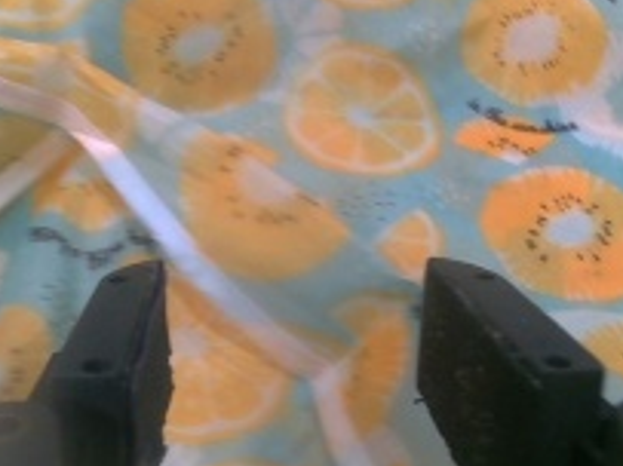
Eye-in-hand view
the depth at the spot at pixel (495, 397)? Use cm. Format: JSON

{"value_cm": 8.3}

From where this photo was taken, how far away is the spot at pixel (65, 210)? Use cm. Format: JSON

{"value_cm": 16.6}

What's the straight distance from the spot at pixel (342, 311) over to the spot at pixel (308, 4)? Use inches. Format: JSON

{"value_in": 3.9}

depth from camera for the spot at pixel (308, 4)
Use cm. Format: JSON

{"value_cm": 20.8}

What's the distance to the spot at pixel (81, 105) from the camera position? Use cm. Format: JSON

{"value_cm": 17.6}

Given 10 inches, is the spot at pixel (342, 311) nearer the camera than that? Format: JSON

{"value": true}

